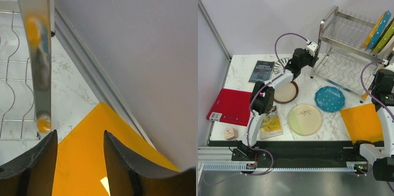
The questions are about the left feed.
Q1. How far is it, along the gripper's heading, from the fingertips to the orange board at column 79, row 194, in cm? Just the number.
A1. 2.7

